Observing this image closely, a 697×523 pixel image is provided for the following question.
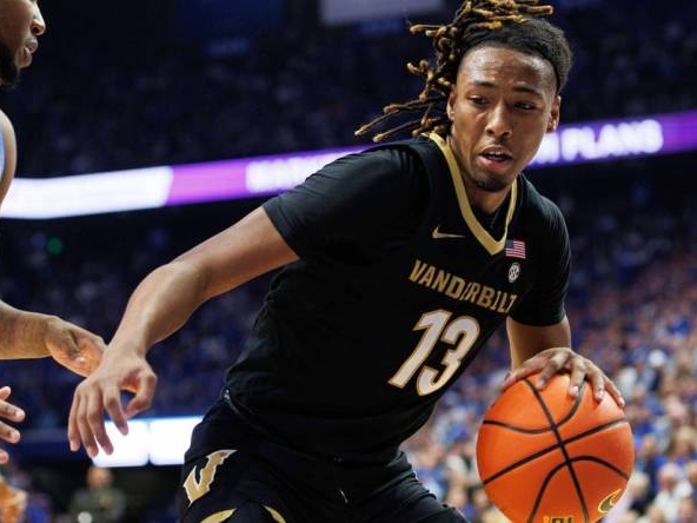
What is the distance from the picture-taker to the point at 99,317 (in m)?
43.1

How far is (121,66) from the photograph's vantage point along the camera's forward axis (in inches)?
1927

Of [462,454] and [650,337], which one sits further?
[650,337]

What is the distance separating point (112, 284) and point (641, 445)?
27.3m

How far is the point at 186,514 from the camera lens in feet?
18.2

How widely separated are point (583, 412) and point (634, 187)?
33.3 meters

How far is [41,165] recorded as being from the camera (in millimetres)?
44520

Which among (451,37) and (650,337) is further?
(650,337)

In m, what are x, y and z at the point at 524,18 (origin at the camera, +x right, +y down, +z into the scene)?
(0.50, -0.70, 6.28)

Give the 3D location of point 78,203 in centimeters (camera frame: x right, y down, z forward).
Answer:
(-528, -114, 4289)

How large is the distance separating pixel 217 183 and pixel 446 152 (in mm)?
34659

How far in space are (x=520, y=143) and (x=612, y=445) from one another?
3.35ft

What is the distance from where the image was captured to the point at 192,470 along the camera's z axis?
5716mm

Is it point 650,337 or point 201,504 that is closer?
point 201,504

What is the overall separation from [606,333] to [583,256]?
762 centimetres

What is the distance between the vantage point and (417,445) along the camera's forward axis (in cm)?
2645

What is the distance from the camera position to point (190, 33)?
153ft

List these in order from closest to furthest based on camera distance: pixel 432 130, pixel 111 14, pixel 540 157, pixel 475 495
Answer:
1. pixel 432 130
2. pixel 475 495
3. pixel 540 157
4. pixel 111 14

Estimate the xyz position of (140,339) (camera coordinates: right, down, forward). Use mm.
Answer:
(-418, 158, 4419)

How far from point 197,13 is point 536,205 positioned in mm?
40805

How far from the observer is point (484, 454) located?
6.46 metres

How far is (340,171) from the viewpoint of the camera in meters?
5.46

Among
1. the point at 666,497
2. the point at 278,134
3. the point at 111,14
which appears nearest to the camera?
the point at 666,497
